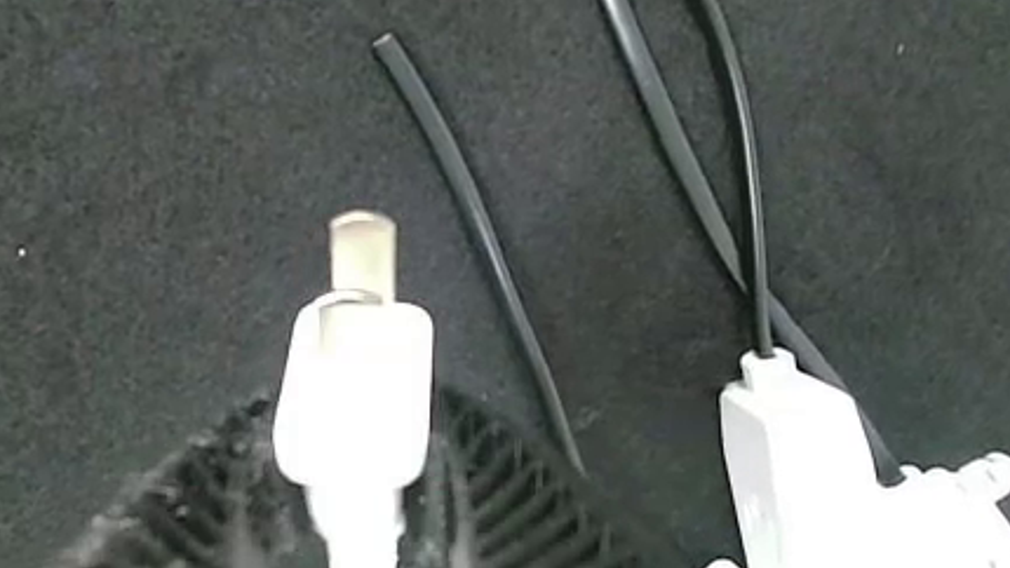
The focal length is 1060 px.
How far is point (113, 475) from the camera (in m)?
0.205
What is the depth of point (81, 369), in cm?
19.9
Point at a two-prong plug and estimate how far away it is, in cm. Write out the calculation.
Position in the image: (358, 362)
Edges: (278, 408), (427, 430)
Span in pixels = sqrt((427 - 278)**2 + (430 - 408)**2) = 151 px
Actual span ~ 1.7 cm
Distance = focal length * actual span / span in pixels = 1060 * 1.7 / 151 = 11.9 cm
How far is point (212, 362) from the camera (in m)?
0.204
